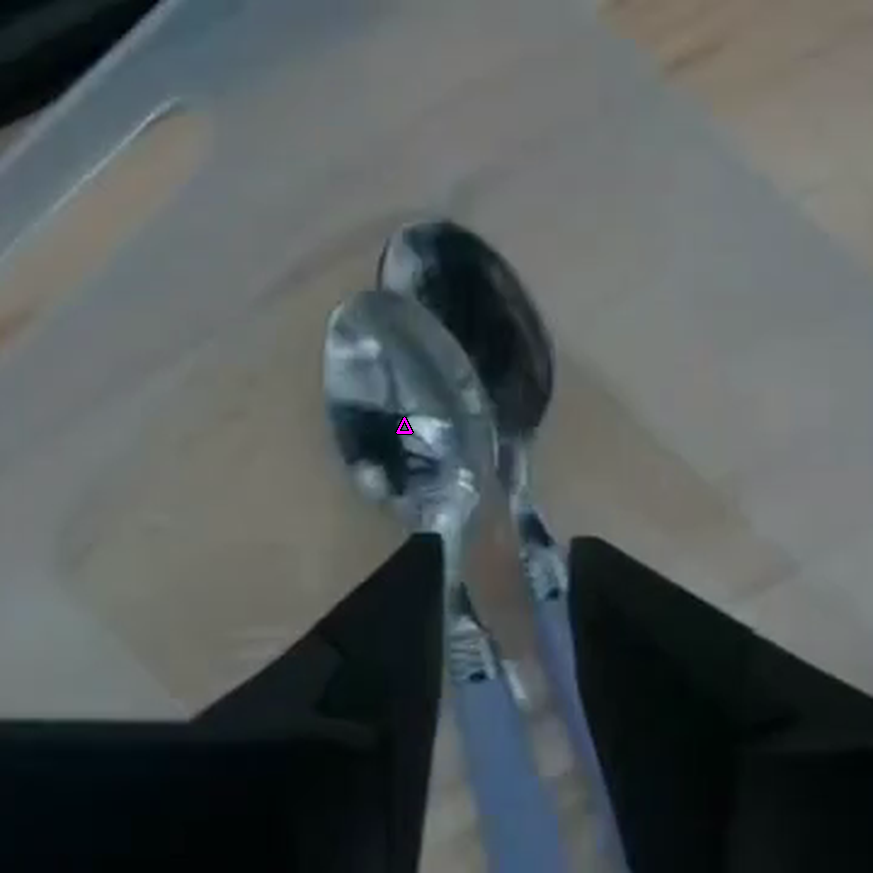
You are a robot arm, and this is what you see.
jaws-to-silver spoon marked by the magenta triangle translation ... 0.02 m to the left, then 0.01 m up, then 0.04 m forward
